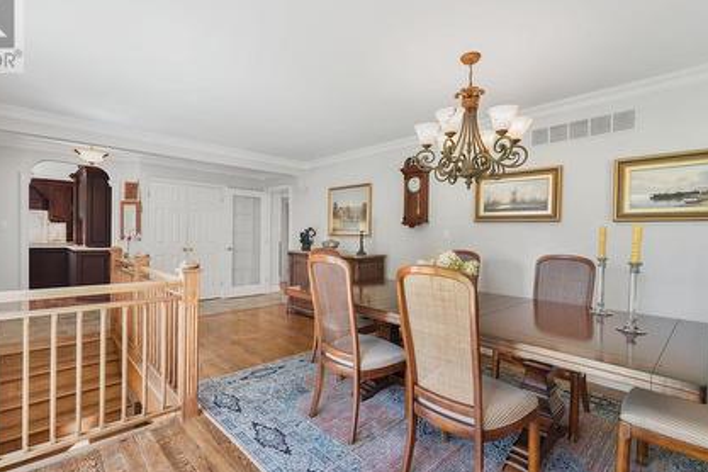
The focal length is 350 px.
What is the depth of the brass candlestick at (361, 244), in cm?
453.7
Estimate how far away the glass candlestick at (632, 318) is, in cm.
181.4
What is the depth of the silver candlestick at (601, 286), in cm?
208.0
